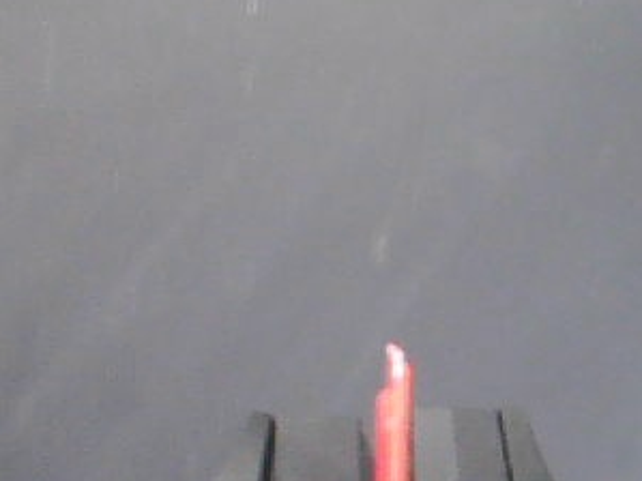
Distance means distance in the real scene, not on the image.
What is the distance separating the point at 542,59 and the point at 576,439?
0.123m

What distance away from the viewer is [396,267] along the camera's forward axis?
0.849 feet

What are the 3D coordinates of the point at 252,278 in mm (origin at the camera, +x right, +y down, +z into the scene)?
(-17, 9, 260)

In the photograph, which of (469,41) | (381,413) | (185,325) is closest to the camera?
(381,413)

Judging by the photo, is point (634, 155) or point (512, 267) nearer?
point (512, 267)

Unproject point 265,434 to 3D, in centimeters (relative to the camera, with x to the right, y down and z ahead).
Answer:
(-0.6, 2.0, 11.1)

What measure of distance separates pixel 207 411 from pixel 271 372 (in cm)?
1.7

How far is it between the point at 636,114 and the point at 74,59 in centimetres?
16.2

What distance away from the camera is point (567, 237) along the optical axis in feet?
0.857

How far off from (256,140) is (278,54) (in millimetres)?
36

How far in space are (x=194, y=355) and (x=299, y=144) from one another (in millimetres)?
70

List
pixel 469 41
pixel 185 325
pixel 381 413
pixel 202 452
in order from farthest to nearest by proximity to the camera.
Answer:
pixel 469 41 > pixel 185 325 > pixel 202 452 > pixel 381 413

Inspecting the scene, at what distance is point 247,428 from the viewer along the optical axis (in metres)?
0.112

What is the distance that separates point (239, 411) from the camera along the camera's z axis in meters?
0.237

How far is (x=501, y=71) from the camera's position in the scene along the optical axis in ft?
0.988

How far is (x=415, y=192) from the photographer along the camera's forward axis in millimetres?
274

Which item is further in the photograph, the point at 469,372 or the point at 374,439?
the point at 469,372

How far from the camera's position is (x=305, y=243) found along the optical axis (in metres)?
0.265

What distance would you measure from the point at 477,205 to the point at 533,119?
36mm

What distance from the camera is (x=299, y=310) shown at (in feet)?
0.829

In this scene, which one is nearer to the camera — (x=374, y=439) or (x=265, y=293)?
(x=374, y=439)

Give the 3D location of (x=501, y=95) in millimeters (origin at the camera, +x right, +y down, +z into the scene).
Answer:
(51, -41, 295)

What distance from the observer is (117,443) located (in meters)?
0.233
